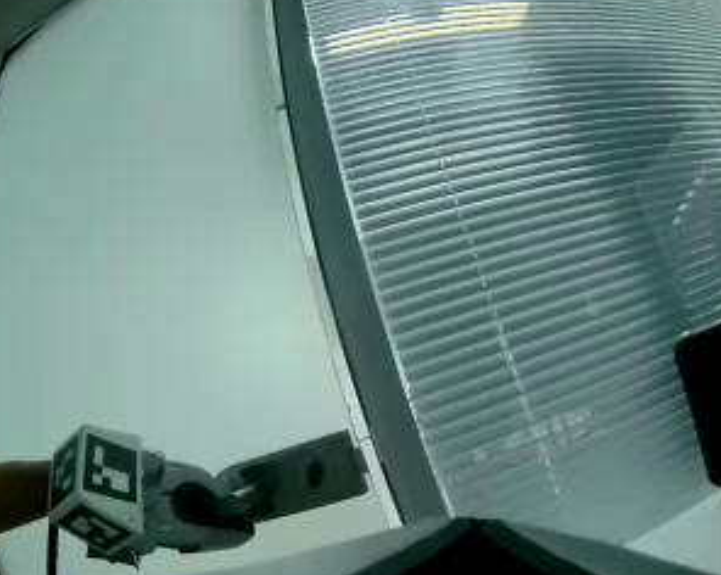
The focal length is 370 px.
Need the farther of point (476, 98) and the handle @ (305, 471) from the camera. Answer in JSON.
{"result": "point (476, 98)"}
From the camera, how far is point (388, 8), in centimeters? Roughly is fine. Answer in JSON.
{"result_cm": 65}
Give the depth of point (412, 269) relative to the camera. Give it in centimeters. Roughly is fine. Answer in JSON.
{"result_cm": 50}
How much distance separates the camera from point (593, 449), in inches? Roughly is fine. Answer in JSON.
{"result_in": 15}
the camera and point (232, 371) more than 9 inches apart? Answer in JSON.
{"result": true}
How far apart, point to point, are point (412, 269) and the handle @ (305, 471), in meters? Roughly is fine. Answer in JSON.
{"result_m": 0.29}
